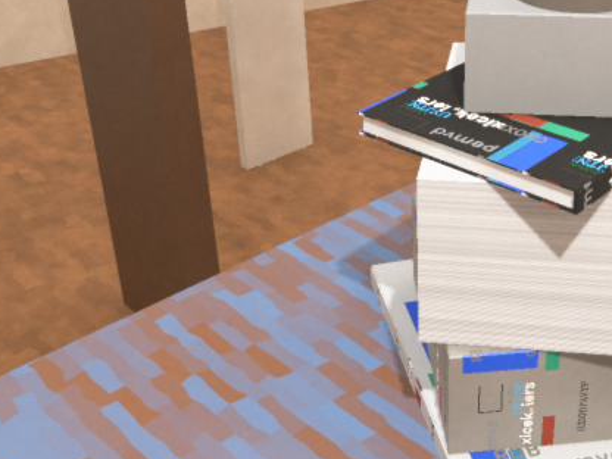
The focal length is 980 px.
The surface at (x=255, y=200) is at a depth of 2.6 m.
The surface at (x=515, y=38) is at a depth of 0.4 m.
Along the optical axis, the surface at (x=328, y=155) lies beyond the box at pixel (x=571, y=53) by 2.4 m.
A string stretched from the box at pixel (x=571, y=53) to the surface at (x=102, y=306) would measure 1.9 m.
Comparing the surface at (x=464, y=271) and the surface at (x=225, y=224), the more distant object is the surface at (x=225, y=224).
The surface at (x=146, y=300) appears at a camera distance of 2.1 m.
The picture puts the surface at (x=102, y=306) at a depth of 2.2 m.
